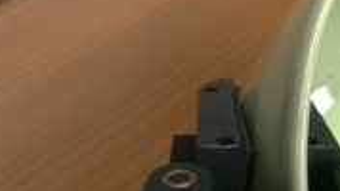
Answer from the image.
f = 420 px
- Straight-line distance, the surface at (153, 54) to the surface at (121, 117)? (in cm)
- 3.0 centimeters
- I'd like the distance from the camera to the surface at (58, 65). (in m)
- 0.165 meters
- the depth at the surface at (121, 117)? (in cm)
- 16.5 centimeters
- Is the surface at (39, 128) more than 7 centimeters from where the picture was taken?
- yes
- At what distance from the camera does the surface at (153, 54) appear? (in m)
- 0.173 meters
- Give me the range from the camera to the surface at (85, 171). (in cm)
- 15.8 centimeters
